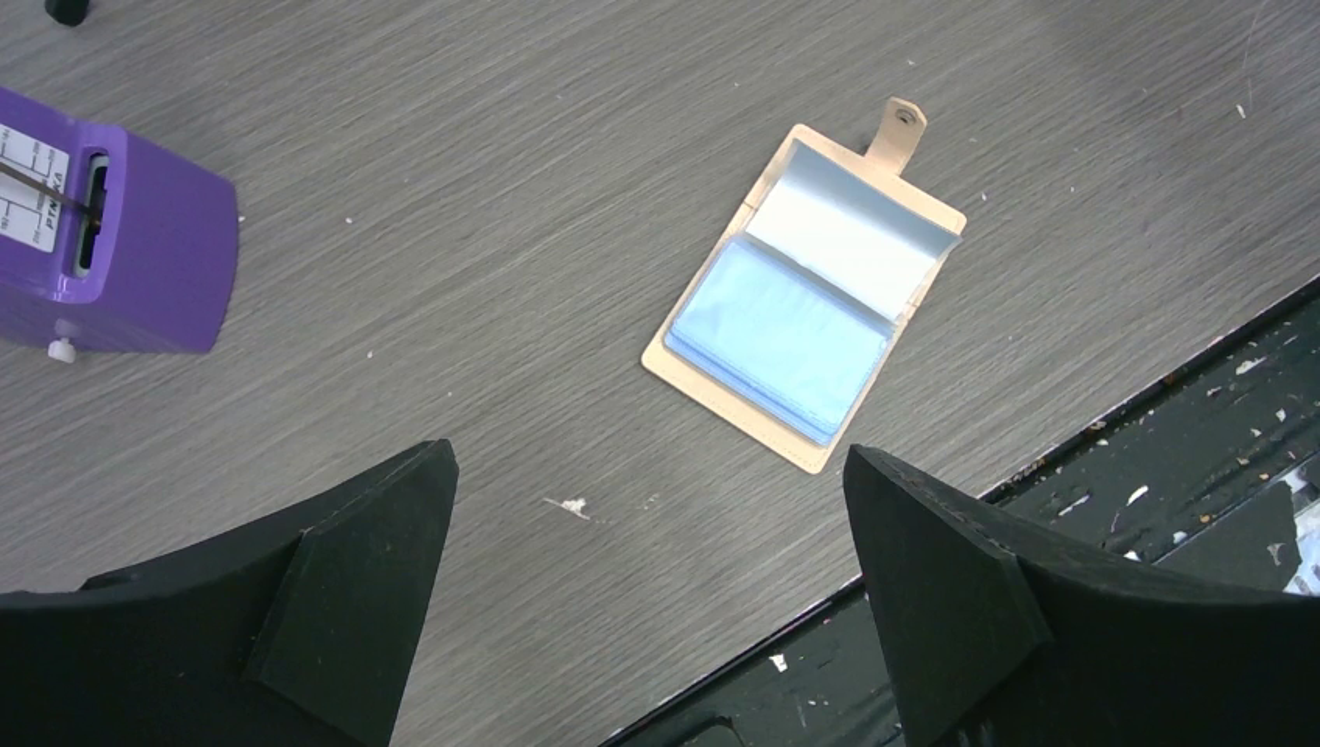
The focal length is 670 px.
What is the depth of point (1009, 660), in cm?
8.1
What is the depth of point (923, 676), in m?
0.107
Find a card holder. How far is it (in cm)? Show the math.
Pixel: (777, 335)
Opposite edges: (727, 418), (921, 116)
Apparent size = √((921 − 727)² + (418 − 116)²) = 359 px
Physical size ≈ 17.3 cm
Depth = focal length × physical size ÷ apparent size = 670 × 17.3 ÷ 359 = 32.3 cm
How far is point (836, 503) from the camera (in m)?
0.327
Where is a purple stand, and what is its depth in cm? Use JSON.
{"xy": [125, 288], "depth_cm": 28.3}
